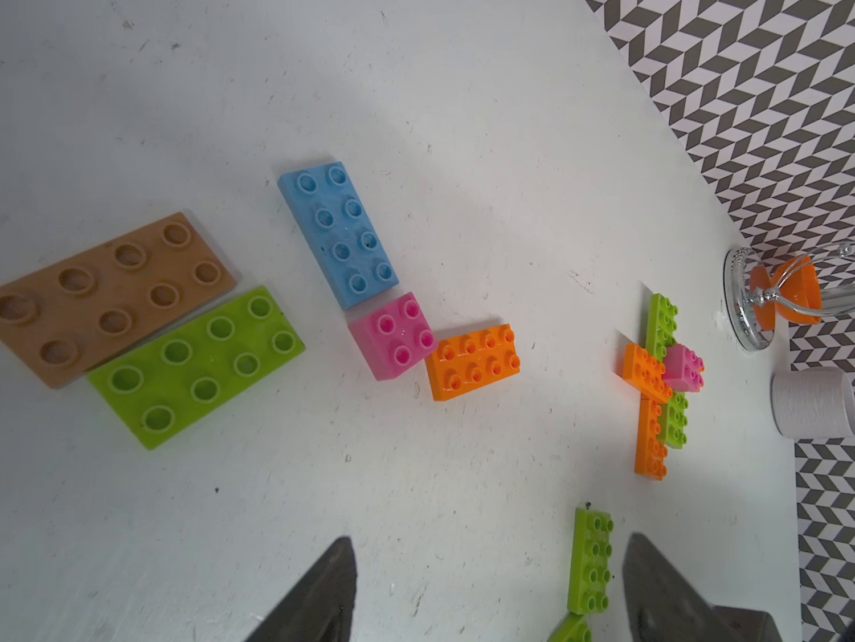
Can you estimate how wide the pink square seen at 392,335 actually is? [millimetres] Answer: ~38 mm.
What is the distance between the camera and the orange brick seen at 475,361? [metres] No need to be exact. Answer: ~0.24 m.
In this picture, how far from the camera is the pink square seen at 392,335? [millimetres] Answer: ~197 mm.
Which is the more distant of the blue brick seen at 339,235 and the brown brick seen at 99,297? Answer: The blue brick.
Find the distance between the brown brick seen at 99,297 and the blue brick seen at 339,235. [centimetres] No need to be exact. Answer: ~10 cm.
